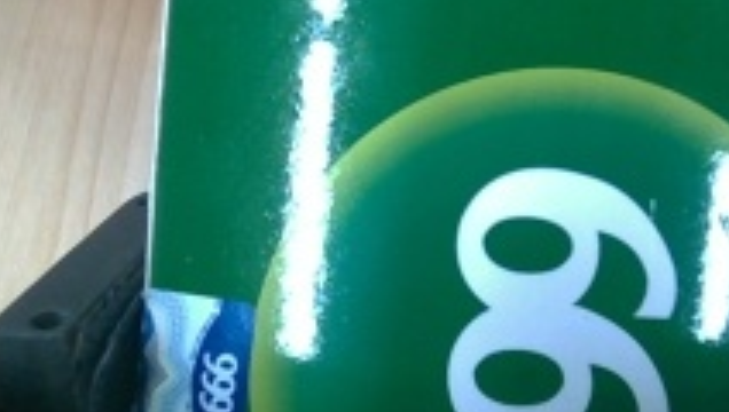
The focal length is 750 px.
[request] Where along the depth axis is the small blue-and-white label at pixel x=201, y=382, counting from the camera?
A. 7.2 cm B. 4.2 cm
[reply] A
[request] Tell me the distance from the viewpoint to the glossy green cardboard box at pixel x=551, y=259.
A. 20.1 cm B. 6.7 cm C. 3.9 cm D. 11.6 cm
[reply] B
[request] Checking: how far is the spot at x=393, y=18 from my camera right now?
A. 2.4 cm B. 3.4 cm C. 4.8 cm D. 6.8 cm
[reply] D
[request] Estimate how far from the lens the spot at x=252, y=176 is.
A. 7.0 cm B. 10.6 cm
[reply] A
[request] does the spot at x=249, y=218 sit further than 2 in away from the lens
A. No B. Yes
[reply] B
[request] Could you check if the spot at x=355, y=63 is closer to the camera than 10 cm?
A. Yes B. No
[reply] A
